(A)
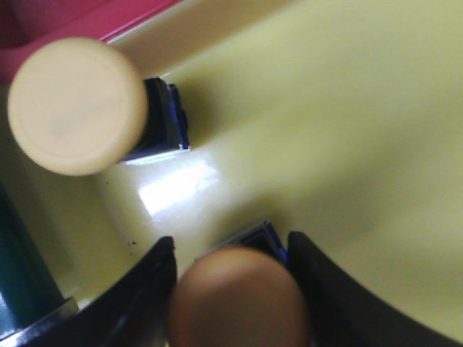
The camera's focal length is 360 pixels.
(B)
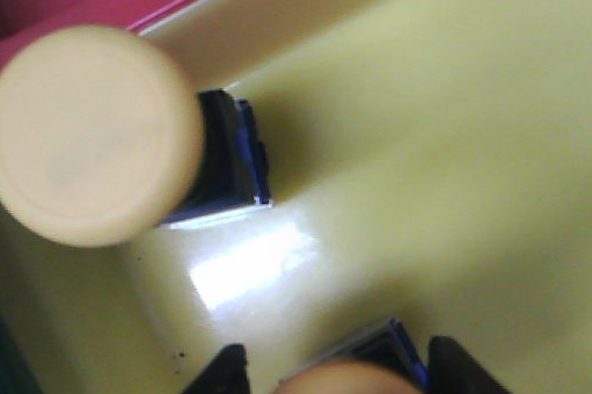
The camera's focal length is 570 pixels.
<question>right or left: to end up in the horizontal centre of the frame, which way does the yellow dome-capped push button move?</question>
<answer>Right</answer>
